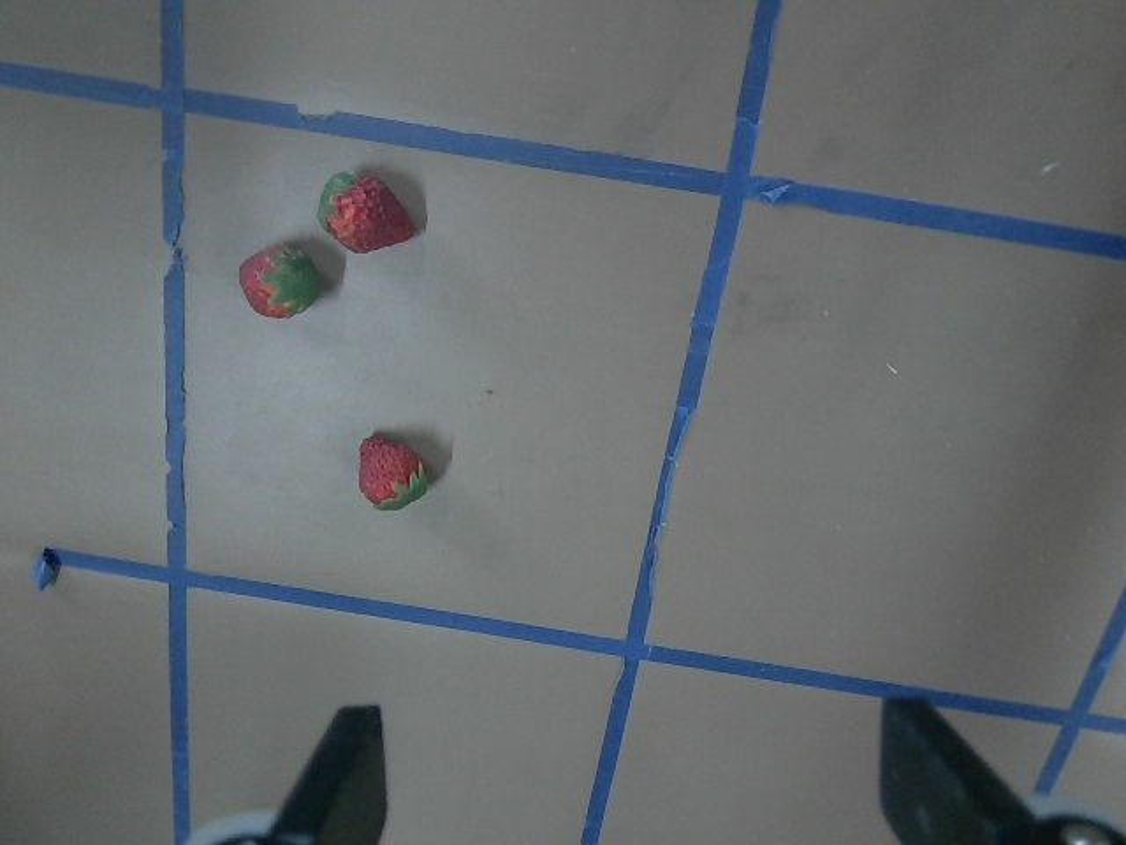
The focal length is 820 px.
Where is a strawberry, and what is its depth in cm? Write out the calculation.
Position in the image: (361, 212)
Opposite edges: (329, 180), (392, 244)
Apparent size = sqrt((392 - 329)^2 + (244 - 180)^2) = 90 px
Real size ≈ 3.5 cm
Distance = focal length * real size / apparent size = 820 * 3.5 / 90 = 31.9 cm
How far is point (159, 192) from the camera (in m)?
0.36
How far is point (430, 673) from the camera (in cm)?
44.2
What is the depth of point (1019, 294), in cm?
35.6
